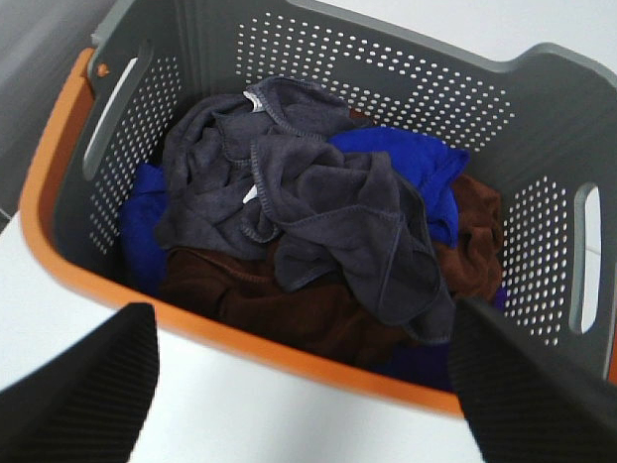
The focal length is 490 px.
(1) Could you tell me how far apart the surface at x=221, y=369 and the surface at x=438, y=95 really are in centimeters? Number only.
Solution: 30.9
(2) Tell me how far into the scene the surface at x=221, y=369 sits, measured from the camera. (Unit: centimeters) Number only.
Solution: 43.4
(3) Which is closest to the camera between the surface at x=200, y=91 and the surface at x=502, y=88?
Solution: surface at x=502, y=88
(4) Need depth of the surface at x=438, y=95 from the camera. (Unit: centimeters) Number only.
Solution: 43.5
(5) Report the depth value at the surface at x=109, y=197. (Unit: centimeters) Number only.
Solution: 36.8
